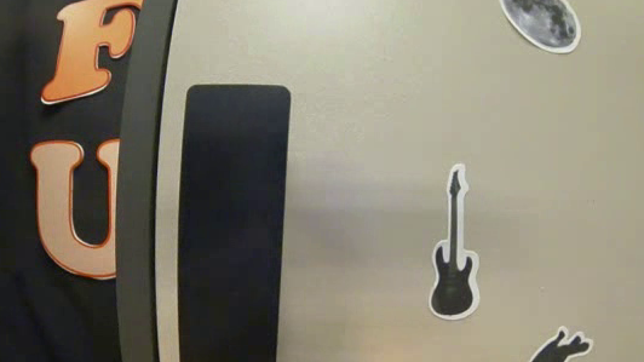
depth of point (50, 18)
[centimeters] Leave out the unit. 69.3
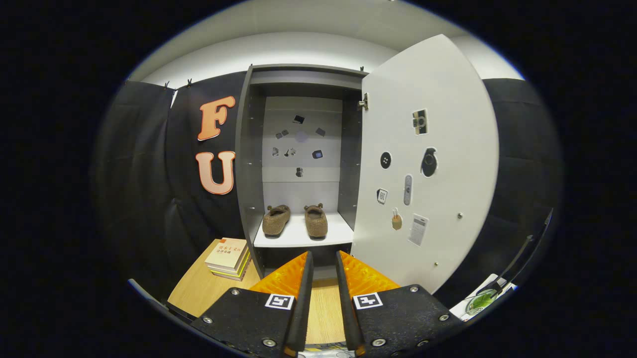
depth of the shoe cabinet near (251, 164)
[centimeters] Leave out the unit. 50.8
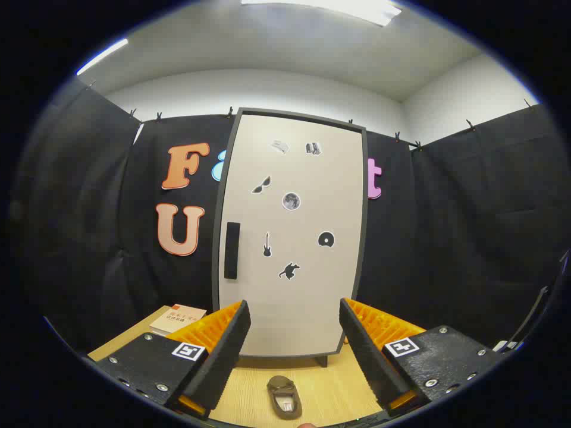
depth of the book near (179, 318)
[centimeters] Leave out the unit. 56.4
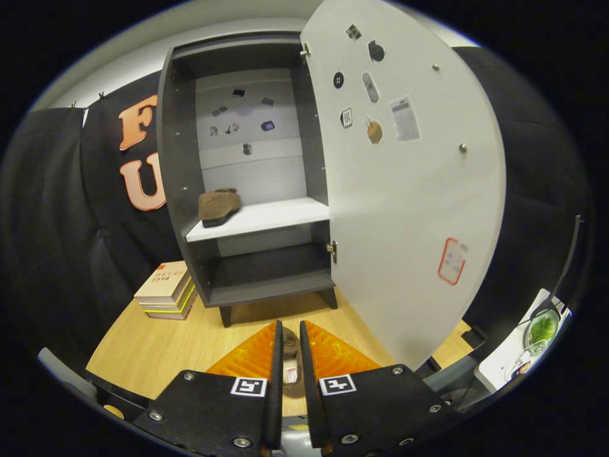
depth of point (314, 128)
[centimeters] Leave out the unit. 50.5
